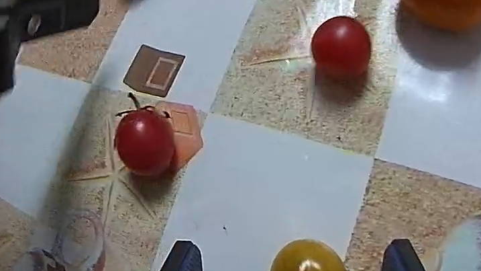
the red tomato at (339, 40) measured width ... 0.020 m
the red tomato at (339, 40) range from camera ... 0.131 m
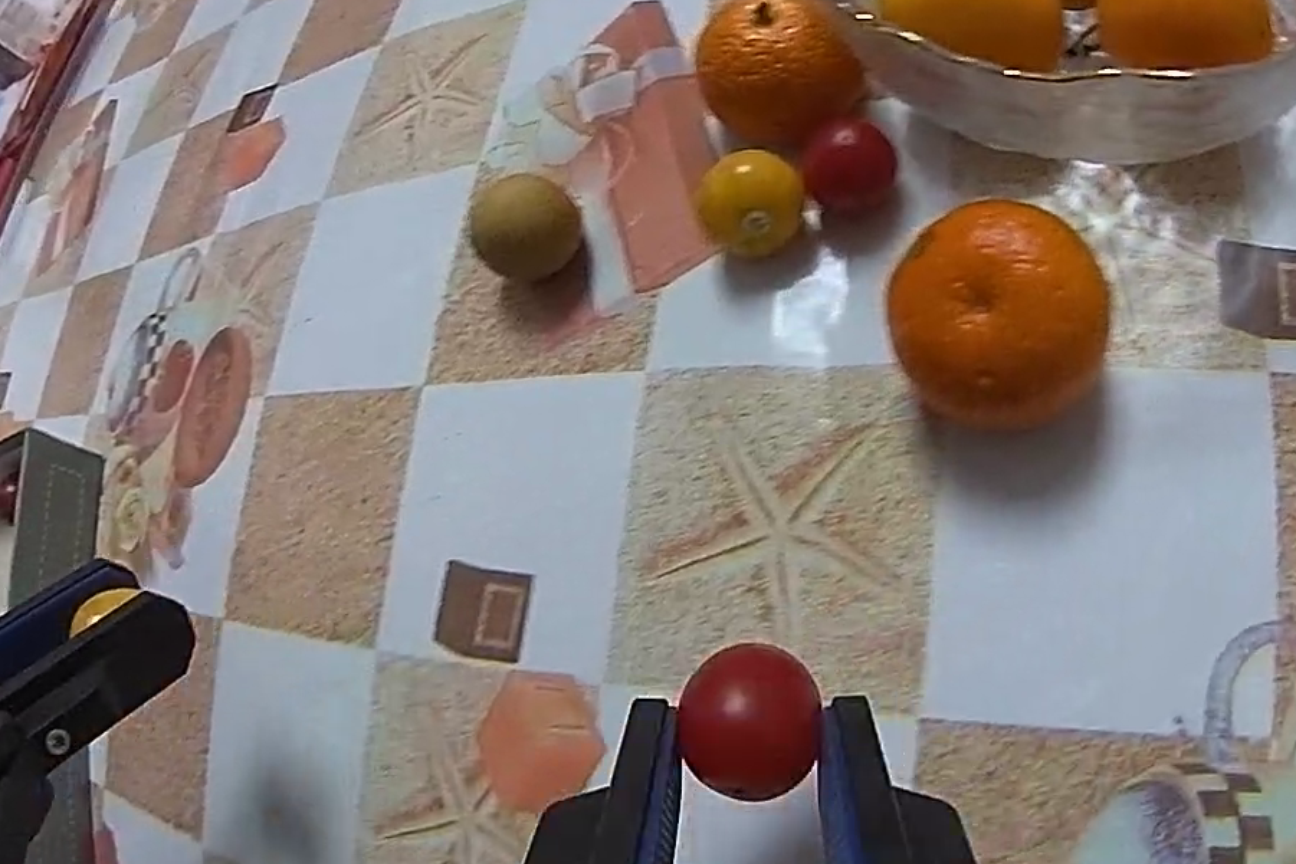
the small yellow tomato at (753, 196) measured width ... 0.021 m
the small yellow tomato at (753, 196) range from camera ... 0.165 m
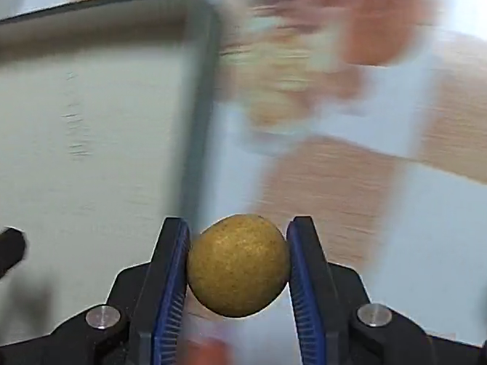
the brownish-green fruit at (240, 261) measured width ... 0.026 m
the brownish-green fruit at (240, 261) range from camera ... 0.102 m
